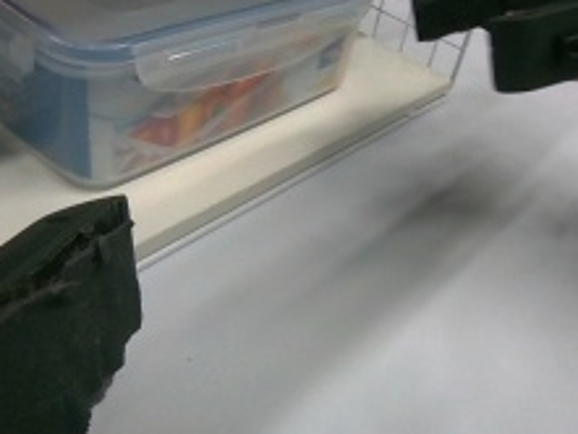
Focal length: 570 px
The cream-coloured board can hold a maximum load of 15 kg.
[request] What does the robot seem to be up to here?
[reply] The gripper seems to be moving near a shelf, perhaps to reach something on it.
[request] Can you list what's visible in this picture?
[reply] A clear lidded container with colourful contents, a cream-coloured shelf or board, some wire mesh, a pale surface and dark gripper parts.
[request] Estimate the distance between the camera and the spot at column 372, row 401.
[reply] 0.205 meters
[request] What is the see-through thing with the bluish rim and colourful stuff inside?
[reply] A clear plastic storage container
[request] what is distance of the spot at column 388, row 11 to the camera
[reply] 0.486 meters
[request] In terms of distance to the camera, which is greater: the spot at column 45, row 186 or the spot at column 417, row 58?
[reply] the spot at column 417, row 58
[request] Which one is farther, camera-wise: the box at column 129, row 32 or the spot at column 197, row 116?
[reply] the spot at column 197, row 116
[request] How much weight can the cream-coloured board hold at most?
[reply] 15 kg
